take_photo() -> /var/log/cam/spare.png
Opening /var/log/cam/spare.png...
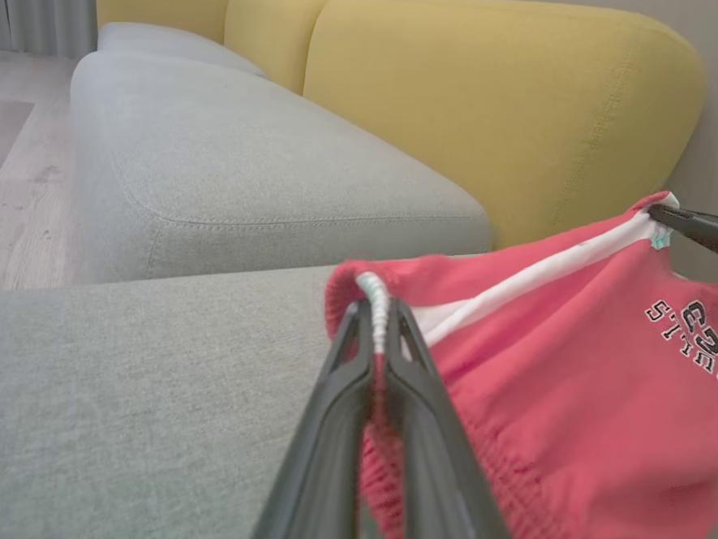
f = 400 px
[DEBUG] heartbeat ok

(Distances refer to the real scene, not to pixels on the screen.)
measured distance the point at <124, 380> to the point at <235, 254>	25.8 cm.
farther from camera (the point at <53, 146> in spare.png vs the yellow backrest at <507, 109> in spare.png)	The point at <53, 146> in spare.png.
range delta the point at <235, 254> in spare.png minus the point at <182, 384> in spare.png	24.6 cm.
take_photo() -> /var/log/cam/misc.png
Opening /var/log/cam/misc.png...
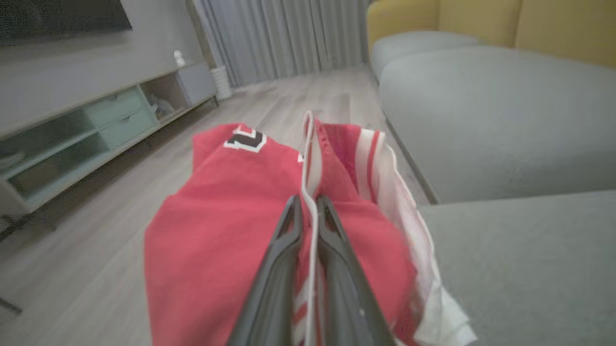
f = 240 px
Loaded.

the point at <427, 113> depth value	68.8 cm.
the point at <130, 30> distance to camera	187.2 cm.
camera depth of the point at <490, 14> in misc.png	129.7 cm.
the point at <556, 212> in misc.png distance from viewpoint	25.0 cm.
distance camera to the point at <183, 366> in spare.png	17.5 cm.
